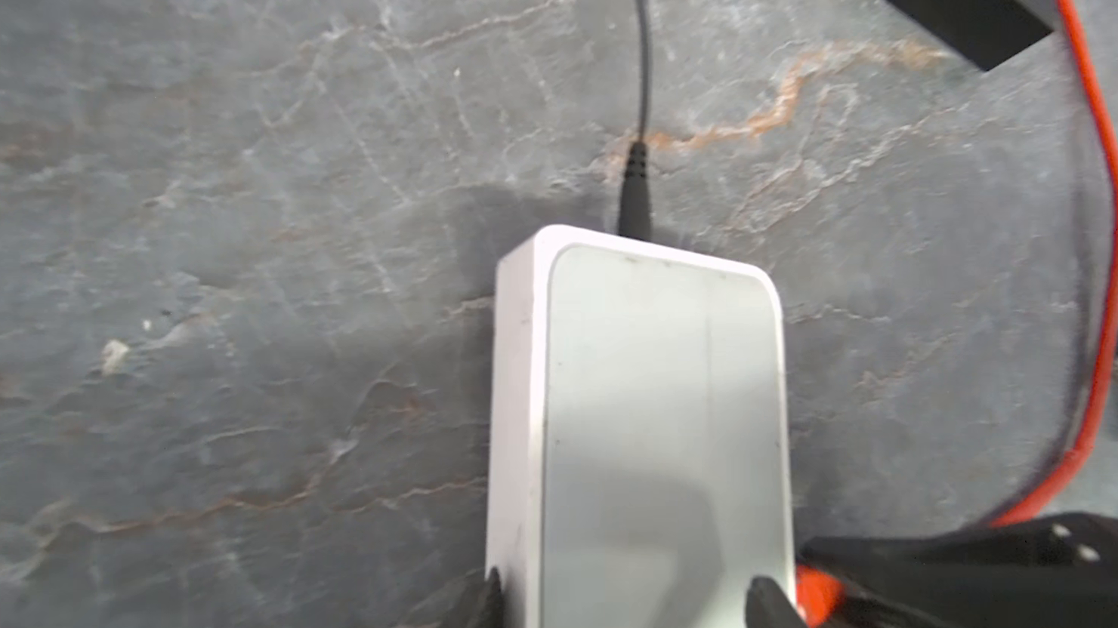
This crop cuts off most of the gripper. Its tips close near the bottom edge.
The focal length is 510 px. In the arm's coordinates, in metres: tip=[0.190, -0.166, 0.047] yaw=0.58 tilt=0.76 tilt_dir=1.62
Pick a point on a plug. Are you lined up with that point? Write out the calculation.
Plug: pixel (817, 595)
Where the gripper would land if it went straight down: (604, 614)
Gap right in the image ~ 0.071 m
Gap up in the image ~ -0.011 m (measured parallel to the ground, though from here the point appears above the landing spot)
Image right, in the arm's axes = (cos(yaw), sin(yaw)) = (cos(0.58), sin(0.58)) = (0.836, 0.548)
Image up, in the arm's axes = (-sin(yaw), cos(yaw)) = (-0.548, 0.836)
Move = gap right * image right + gap up * image up = 0.071 * (0.836, 0.548) + (-0.011) * (-0.548, 0.836) = (0.065, 0.030) m
Goal = tip + move = (0.190, -0.166) + (0.065, 0.030) = (0.255, -0.136) m
Distance to move = sqrt(0.065**2 + 0.030**2) = 0.072 m
Lined up (within 0.02 m)? 0.072 >= 0.02, so no
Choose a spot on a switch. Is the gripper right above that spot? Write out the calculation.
Switch: pixel (656, 427)
Where the gripper would land if it went straight down: (604, 614)
Gap right in the image ~ 0.013 m
Gap up in the image ~ 0.032 m
Image right, in the arm's axes = (cos(yaw), sin(yaw)) = (cos(0.58), sin(0.58)) = (0.836, 0.548)
Image up, in the arm's axes = (-sin(yaw), cos(yaw)) = (-0.548, 0.836)
Move = gap right * image right + gap up * image up = 0.013 * (0.836, 0.548) + 0.032 * (-0.548, 0.836) = (-0.007, 0.034) m
Goal = tip + move = (0.190, -0.166) + (-0.007, 0.034) = (0.183, -0.132) m
Distance to move = sqrt((-0.007)**2 + 0.034**2) = 0.035 m
Lined up (within 0.02 m)? 0.035 >= 0.02, so no
